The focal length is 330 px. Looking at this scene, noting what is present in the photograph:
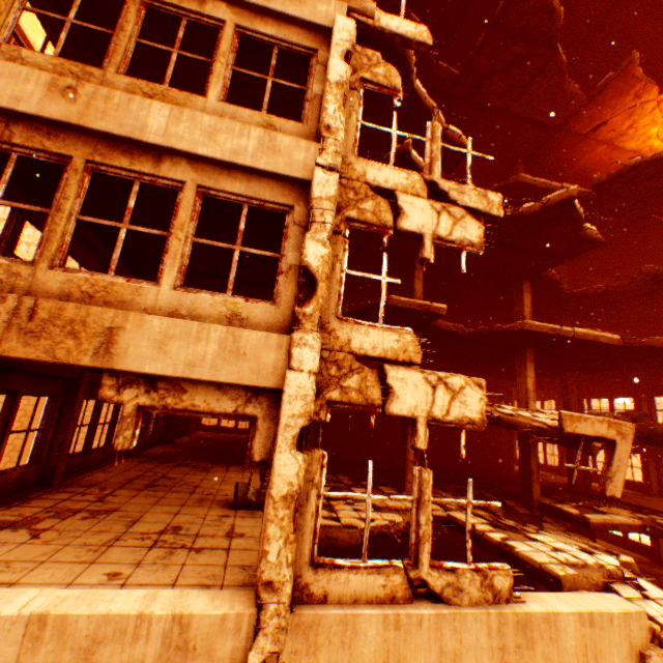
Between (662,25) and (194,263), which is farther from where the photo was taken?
(662,25)

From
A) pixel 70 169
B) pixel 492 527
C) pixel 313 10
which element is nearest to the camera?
pixel 70 169

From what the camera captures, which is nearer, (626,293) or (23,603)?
(23,603)

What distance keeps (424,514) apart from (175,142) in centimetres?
590

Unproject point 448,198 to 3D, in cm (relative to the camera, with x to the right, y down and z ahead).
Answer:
(193, -221, 550)

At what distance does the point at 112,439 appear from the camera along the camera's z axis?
10.6 metres

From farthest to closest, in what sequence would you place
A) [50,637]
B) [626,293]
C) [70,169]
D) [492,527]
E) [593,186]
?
[626,293]
[593,186]
[492,527]
[70,169]
[50,637]

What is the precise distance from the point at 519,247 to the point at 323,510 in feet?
35.5

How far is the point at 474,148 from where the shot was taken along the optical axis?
15.2m

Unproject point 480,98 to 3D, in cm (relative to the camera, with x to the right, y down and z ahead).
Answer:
(582, -910, 1298)

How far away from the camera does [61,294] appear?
3.88m

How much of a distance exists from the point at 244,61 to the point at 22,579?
8.73 meters

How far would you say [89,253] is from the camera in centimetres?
774

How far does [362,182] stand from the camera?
517 centimetres

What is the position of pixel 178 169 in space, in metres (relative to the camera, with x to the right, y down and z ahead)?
(-2.10, -2.22, 4.55)

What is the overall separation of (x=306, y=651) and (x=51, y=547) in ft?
12.3

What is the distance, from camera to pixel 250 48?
20.5 feet

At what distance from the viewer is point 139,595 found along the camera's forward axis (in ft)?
11.7

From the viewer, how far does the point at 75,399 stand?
780cm

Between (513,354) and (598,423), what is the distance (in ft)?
26.4

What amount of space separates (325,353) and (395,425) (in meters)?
16.5

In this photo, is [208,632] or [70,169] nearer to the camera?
[208,632]

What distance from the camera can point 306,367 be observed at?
4.12 metres
